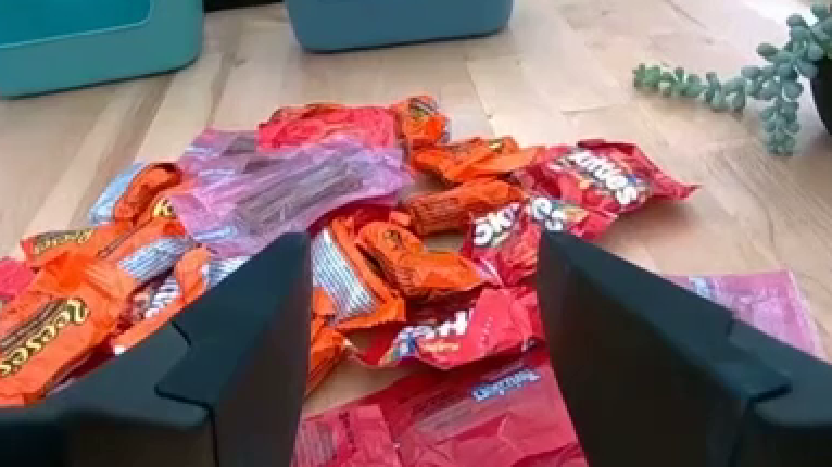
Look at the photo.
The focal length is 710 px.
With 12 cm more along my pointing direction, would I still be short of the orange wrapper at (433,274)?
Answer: Yep.
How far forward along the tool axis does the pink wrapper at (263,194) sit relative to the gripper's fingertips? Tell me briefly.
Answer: 22.4 cm ahead.
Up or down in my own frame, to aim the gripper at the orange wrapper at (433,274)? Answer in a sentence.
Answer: Move the gripper down.
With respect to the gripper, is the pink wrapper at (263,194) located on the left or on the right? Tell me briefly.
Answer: Left, as far as I can tell.
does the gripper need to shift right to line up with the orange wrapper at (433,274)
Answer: Yep.
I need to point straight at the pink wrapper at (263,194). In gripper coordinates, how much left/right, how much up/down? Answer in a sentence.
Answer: The gripper should go 6.1 cm to the left and 9.5 cm down.
